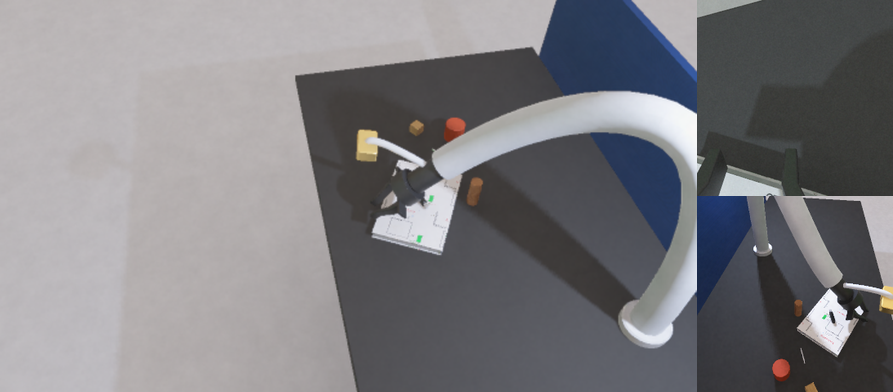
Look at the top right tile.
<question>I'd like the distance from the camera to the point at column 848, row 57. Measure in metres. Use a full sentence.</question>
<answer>The point at column 848, row 57 is at a depth of 0.16 m.</answer>
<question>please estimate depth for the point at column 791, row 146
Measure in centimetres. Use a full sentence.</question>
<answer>In this image, the depth of the point at column 791, row 146 is roughly 16 cm.</answer>
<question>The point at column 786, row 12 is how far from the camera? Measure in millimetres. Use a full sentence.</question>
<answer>The distance between the lens and the point at column 786, row 12 is 174 mm.</answer>
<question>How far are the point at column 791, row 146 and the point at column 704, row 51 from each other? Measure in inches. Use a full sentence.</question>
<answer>The vector from the point at column 791, row 146 to the point at column 704, row 51 has a length of 3 in.</answer>
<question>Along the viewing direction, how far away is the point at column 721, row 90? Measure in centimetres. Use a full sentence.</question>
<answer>The z-distance from the camera to the point at column 721, row 90 is 17 cm.</answer>
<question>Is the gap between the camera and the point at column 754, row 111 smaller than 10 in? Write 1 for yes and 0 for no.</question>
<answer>1</answer>
